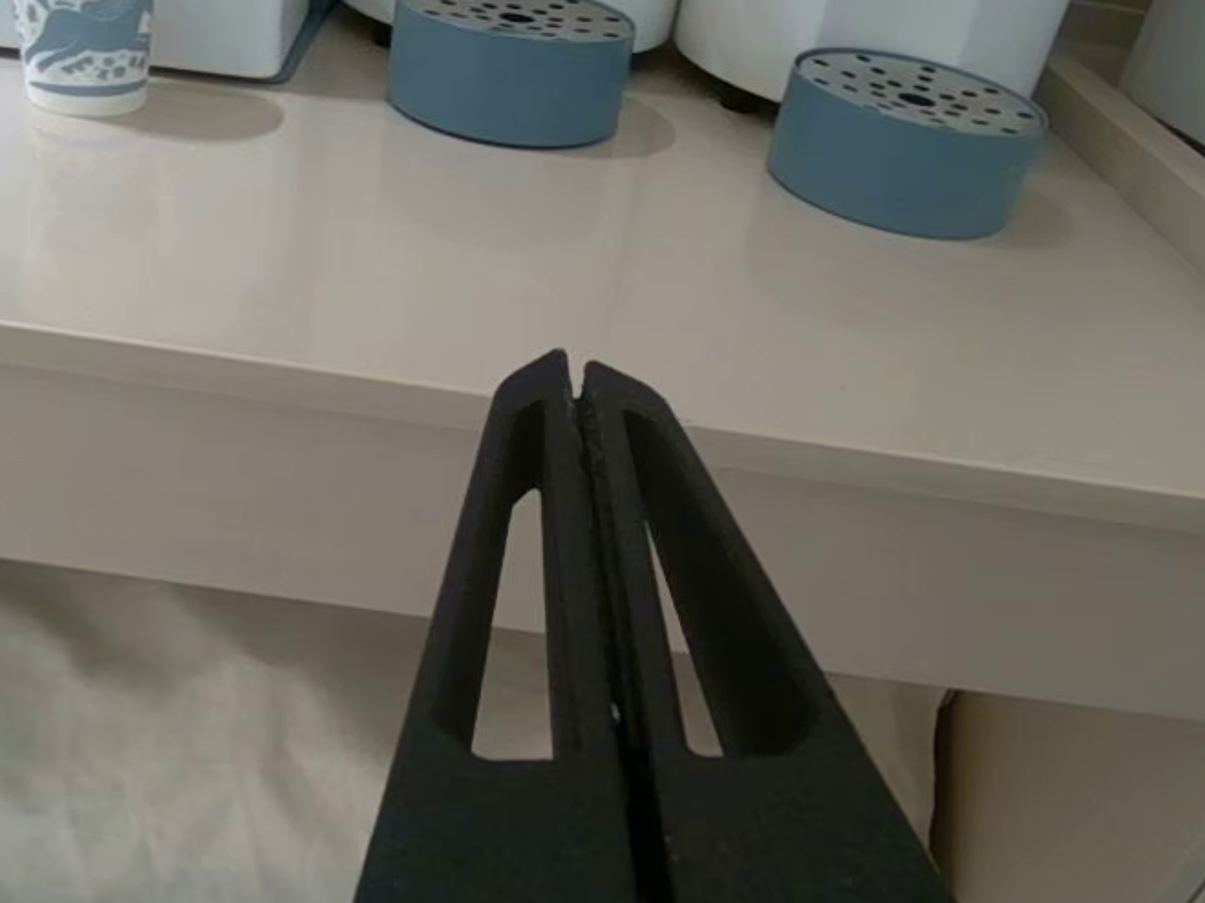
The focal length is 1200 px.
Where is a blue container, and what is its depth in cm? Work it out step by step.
Pixel: (906, 139)
Endpoints: (779, 111), (1025, 177)
Apparent span = √((1025 - 779)² + (177 - 111)²) = 255 px
Real span ≈ 11.3 cm
Distance = focal length · real span / apparent span = 1200 · 11.3 / 255 = 53.2 cm
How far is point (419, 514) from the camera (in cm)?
40.9
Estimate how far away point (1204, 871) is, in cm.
50.3
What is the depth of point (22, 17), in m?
0.51
